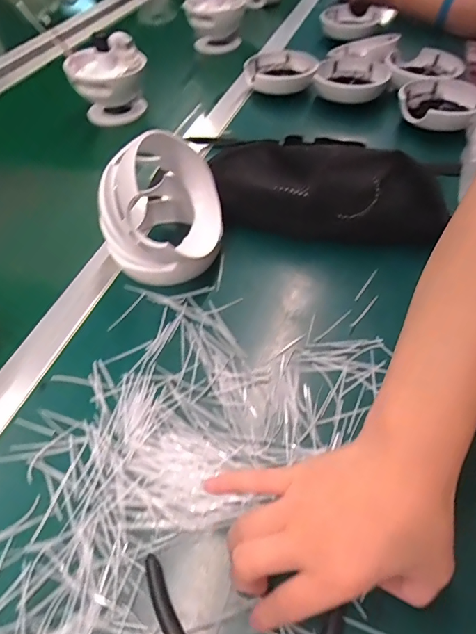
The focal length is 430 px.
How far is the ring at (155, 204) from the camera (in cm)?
41.3
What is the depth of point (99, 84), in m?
0.61
